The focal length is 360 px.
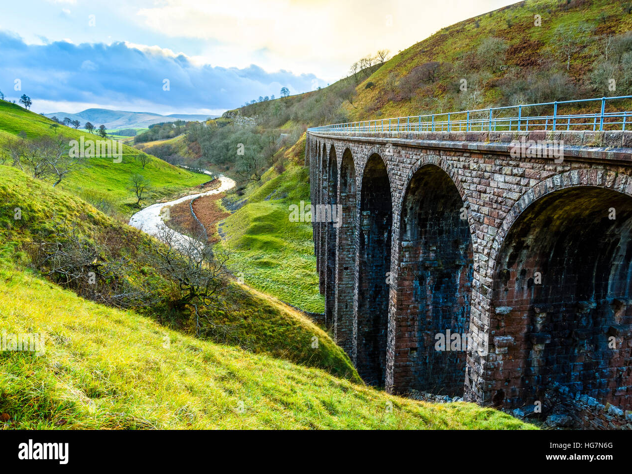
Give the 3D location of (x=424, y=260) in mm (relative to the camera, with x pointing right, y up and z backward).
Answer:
(4678, -1020, -15506)

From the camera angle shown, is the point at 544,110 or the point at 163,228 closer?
the point at 163,228

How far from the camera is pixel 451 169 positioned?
11.1 meters

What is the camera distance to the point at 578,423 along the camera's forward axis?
400 inches

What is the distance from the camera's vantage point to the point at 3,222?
45.4ft

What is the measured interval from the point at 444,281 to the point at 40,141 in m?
71.1

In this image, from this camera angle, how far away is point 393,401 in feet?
36.0

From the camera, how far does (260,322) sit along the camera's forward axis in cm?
1667

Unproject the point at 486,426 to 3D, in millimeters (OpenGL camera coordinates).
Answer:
(4195, -4661, -8865)

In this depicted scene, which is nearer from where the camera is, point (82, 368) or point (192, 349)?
point (82, 368)

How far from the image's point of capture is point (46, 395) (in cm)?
460

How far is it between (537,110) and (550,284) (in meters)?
30.8

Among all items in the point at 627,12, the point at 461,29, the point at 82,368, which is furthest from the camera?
the point at 461,29

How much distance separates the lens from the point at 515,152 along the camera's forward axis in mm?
8419

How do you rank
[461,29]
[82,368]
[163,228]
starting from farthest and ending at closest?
[461,29]
[163,228]
[82,368]

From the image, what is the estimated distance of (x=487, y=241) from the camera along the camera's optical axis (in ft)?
31.8

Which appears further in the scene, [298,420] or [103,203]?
[103,203]

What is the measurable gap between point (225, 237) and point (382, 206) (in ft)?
99.4

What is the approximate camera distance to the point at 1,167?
1842cm

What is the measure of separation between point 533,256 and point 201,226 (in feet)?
158

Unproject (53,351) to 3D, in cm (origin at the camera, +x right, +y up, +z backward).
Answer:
(-422, -184, -579)

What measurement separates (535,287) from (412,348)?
23.6ft

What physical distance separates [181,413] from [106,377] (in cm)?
139
